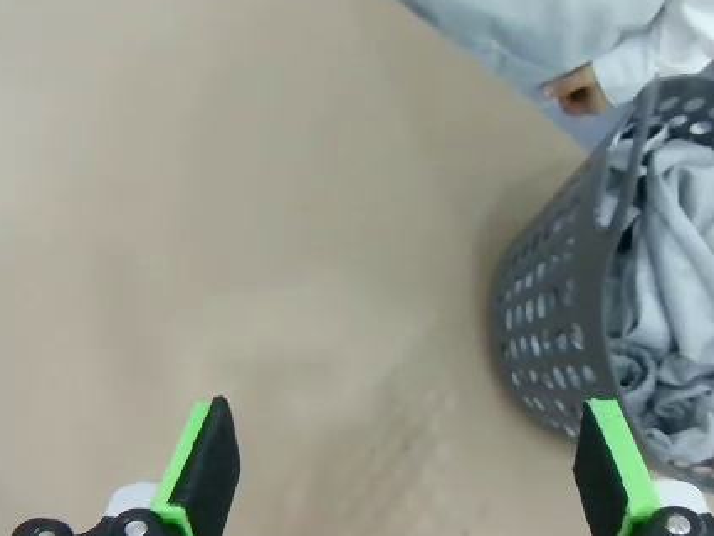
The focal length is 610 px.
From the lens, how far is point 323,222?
0.459 metres

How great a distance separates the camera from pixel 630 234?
1.204 ft

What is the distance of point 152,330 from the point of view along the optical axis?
422 millimetres

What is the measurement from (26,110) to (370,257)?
1.011 feet

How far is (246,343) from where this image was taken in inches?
16.99

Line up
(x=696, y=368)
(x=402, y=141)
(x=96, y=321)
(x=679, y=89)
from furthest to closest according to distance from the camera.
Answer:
(x=402, y=141)
(x=96, y=321)
(x=696, y=368)
(x=679, y=89)

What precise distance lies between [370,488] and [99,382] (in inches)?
8.22

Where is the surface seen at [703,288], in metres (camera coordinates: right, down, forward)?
(0.211, 0.014, 0.331)

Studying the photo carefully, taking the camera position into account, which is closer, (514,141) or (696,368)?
(696,368)

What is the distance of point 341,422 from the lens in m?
0.431

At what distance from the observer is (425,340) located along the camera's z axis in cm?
45.3

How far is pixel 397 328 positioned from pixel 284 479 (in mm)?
139

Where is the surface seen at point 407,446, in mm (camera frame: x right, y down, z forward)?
(35, 131, 434)

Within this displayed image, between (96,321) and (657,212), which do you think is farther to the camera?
(96,321)

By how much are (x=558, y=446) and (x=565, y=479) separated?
0.029 metres

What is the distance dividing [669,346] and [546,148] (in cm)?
22.6

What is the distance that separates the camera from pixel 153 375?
0.416 m

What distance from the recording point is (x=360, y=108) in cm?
48.5

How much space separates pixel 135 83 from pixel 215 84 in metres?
0.067

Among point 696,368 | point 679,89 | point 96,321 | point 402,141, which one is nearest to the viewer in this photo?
point 679,89

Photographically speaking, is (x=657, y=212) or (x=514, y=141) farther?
(x=514, y=141)

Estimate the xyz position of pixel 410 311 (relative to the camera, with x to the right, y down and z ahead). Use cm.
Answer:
(4.0, 3.3, 45.6)

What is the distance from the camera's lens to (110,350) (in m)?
0.414
